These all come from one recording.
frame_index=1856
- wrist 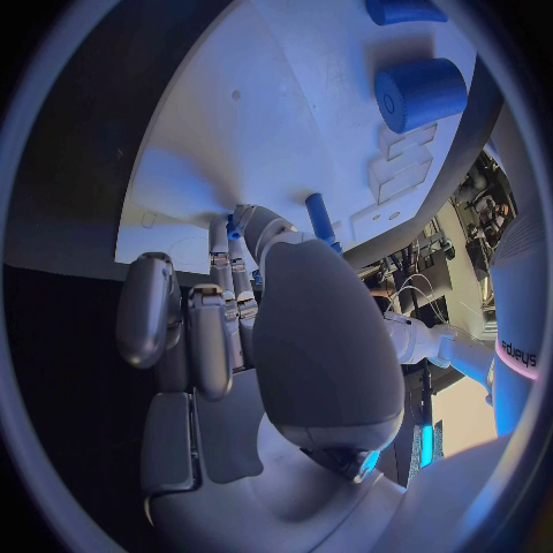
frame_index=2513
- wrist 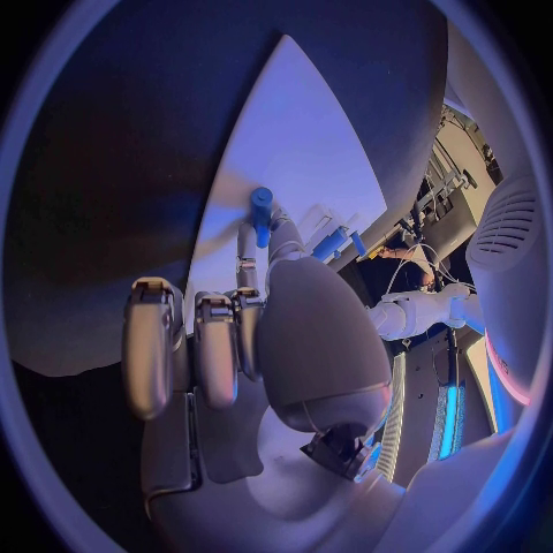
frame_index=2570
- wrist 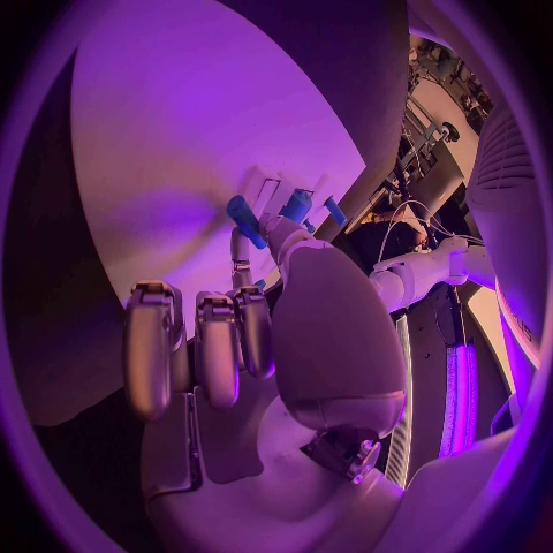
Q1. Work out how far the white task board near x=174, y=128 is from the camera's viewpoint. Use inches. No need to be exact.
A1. I'd estimate 2 in.

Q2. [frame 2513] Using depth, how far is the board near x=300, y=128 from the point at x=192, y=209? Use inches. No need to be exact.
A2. 3 in or so.

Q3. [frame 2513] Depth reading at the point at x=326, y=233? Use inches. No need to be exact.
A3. I'd say 7 in.

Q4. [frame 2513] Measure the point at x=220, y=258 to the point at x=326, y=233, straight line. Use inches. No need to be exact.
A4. Straight line: 5 in.

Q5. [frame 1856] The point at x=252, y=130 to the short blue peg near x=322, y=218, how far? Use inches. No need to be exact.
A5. Best guess: 3 in.

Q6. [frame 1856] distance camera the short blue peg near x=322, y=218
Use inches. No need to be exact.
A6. Somewhere near 5 in.

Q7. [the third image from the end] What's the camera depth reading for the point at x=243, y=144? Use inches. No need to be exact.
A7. 3 in, roughly.

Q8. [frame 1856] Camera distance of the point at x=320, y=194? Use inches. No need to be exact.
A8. Close to 5 in.

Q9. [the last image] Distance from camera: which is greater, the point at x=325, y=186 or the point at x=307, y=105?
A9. I think the point at x=325, y=186.

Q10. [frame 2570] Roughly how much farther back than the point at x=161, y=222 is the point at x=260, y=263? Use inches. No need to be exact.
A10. Roughly 7 in farther from the camera.

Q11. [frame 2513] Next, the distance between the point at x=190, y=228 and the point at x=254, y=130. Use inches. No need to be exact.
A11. approx 3 in

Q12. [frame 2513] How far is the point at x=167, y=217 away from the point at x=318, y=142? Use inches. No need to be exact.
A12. The distance is about 4 in.

